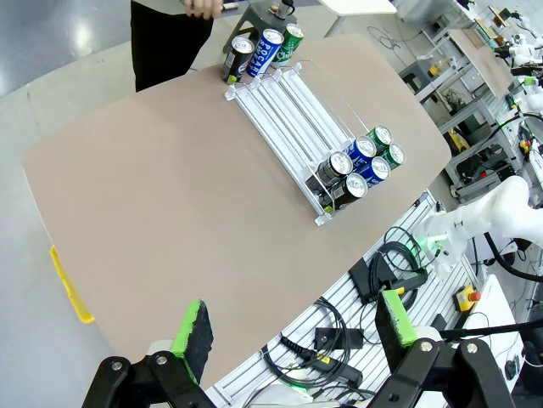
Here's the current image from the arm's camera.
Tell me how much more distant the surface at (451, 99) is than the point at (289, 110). ~2110 millimeters
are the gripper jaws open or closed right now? open
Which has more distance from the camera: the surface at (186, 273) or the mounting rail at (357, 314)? the mounting rail at (357, 314)
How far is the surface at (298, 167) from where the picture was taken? ~699 millimeters
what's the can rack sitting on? a tan tabletop
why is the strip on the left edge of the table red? It isn't red, the strip at the table's left edge is yellow.
